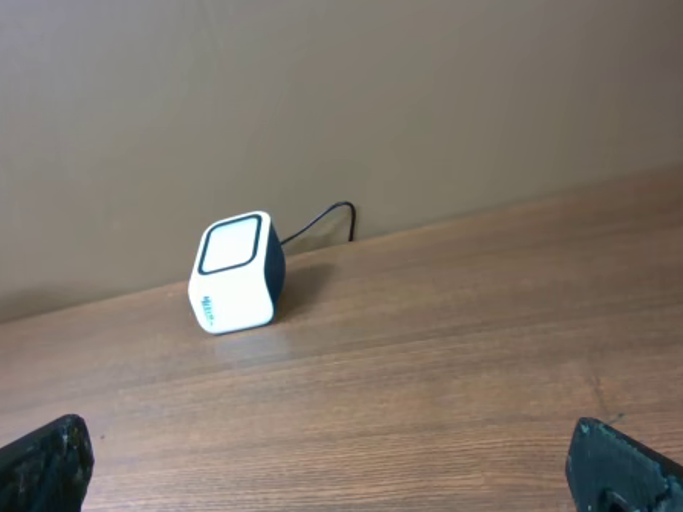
> How far is the barcode scanner at column 237, row 272 from me, looking through this camera? Answer in m. Digits only.
0.513
> left shift needed to align gripper with the barcode scanner at column 237, row 272?
Yes.
